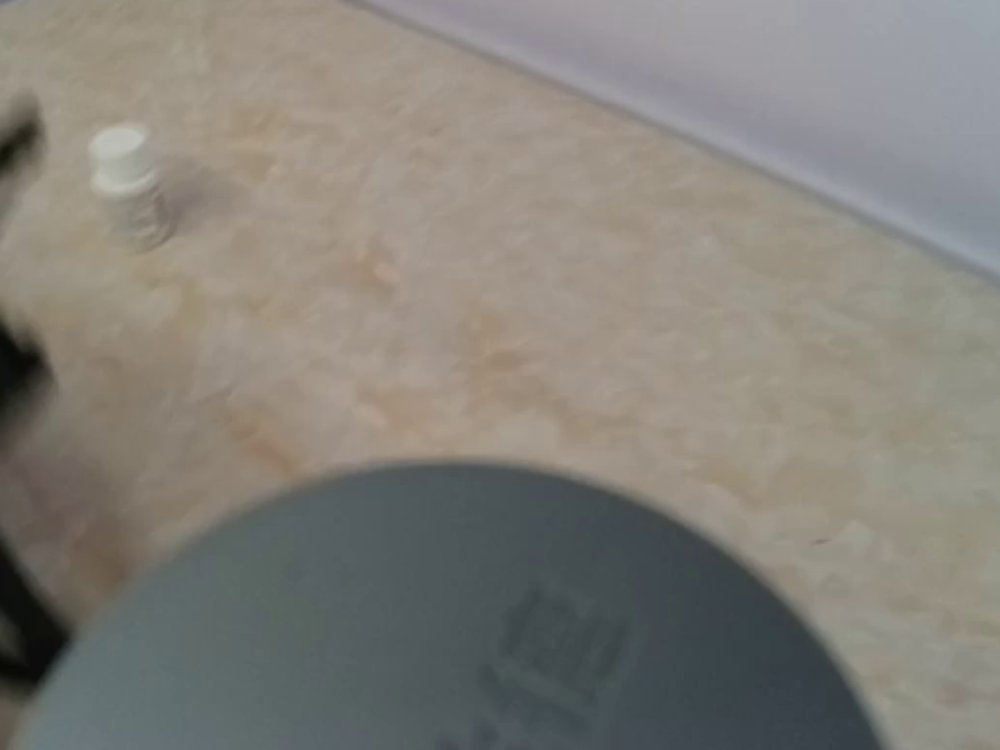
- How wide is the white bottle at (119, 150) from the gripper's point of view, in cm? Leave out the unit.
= 3.1
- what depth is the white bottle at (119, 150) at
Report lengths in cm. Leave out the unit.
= 47.1
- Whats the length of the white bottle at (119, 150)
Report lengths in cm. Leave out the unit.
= 6.4
